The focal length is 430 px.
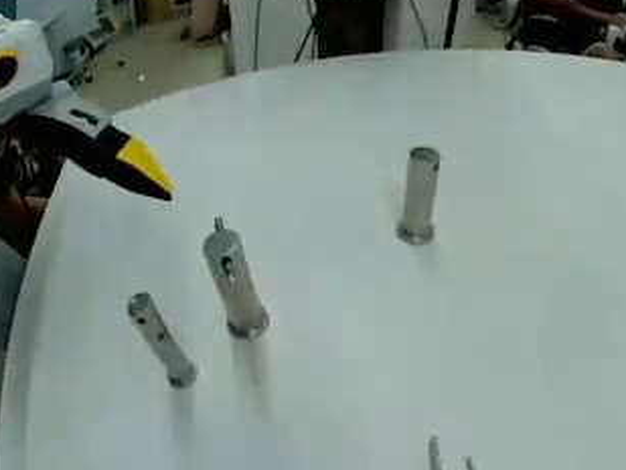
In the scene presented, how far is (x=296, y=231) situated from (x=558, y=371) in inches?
7.68

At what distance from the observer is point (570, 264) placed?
259mm

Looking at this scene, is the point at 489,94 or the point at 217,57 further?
the point at 217,57

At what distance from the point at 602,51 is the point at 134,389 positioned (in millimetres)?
2374

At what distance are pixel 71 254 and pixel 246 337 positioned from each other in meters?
0.198

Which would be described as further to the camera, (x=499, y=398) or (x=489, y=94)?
(x=489, y=94)

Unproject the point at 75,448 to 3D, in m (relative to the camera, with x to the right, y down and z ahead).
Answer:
(-0.147, 0.107, 0.202)

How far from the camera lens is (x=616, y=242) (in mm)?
272

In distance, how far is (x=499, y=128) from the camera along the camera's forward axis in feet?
1.337

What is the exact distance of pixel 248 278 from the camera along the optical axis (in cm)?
22.1

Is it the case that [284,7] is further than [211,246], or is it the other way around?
[284,7]

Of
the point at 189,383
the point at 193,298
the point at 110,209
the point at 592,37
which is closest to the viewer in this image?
the point at 189,383

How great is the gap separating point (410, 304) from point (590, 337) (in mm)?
113

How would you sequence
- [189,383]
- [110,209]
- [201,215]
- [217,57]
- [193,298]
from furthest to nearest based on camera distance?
[217,57], [110,209], [201,215], [193,298], [189,383]

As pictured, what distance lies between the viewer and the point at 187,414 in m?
0.210

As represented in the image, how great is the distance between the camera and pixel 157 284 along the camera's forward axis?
28.6 centimetres

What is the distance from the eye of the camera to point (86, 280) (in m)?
0.302

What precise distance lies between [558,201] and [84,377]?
372 mm

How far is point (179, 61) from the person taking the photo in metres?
3.256

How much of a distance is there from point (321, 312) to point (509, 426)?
0.124 meters

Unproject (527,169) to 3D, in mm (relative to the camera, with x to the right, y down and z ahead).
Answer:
(185, -66, 348)

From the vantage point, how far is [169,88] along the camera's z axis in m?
2.773

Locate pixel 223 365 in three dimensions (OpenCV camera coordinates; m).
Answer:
(-0.052, 0.069, 0.230)
